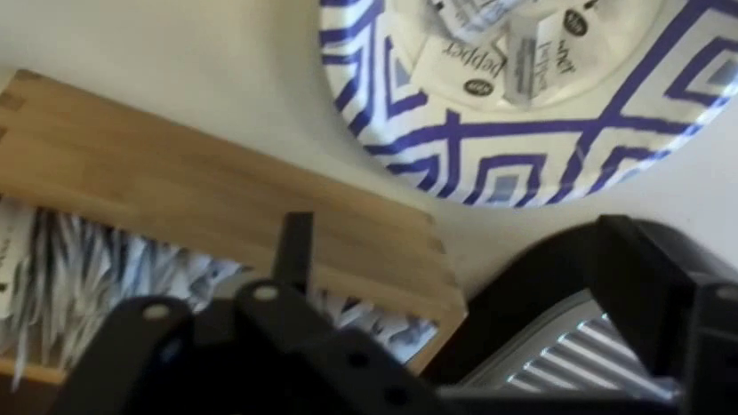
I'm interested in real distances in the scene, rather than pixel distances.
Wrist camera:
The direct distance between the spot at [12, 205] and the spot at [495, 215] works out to 197 mm.
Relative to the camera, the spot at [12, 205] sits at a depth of 193 mm.
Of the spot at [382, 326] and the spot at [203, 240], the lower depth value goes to the spot at [203, 240].
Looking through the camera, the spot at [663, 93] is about 240 mm away.
